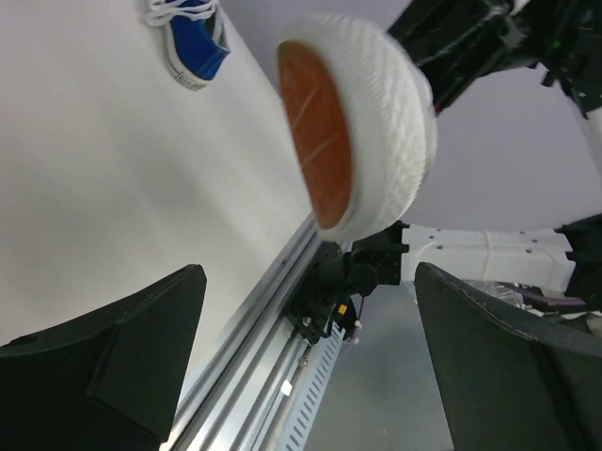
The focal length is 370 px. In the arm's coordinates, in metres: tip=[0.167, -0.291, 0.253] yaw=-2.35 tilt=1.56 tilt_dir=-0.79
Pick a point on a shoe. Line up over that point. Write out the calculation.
Shoe: at (198, 49)
Spot straight below the gripper: (73, 382)
Gap right in the picture ≈ -0.026 m (as if seen from straight overhead; perspective puts the point's pixel right of the landing spot)
Gap up in the picture ≈ 0.396 m
Picture right, in the arm's axes = (cos(yaw), sin(yaw)) = (cos(-2.35), sin(-2.35)) = (-0.703, -0.711)
Picture up, in the arm's axes = (-sin(yaw), cos(yaw)) = (0.711, -0.703)
Move = gap right * picture right + gap up * picture up = -0.026 * (-0.703, -0.711) + 0.396 * (0.711, -0.703) = (0.300, -0.260) m
Target = tip + move = (0.167, -0.291) + (0.300, -0.260) = (0.467, -0.551) m
Distance to move = sqrt(0.300^2 + (-0.260)^2) = 0.397 m
Already lined up (within 0.02 m)? 0.397 >= 0.02, so no
